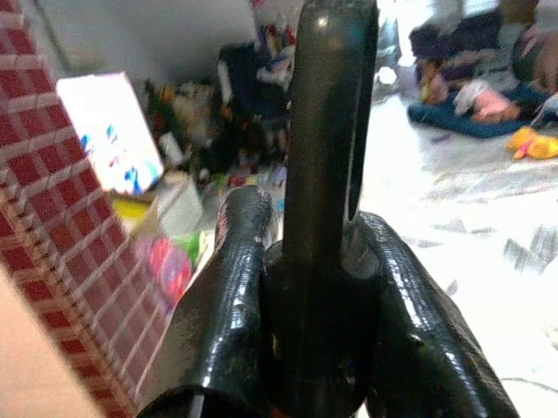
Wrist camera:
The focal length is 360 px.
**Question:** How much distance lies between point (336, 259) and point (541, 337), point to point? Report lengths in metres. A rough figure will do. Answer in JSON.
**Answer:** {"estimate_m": 1.15}

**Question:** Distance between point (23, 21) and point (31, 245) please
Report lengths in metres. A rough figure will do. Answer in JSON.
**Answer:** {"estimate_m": 0.31}

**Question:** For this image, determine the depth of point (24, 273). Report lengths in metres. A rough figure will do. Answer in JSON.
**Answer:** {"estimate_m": 0.43}

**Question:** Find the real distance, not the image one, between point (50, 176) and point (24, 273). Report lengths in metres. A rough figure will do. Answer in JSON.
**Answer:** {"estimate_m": 0.12}

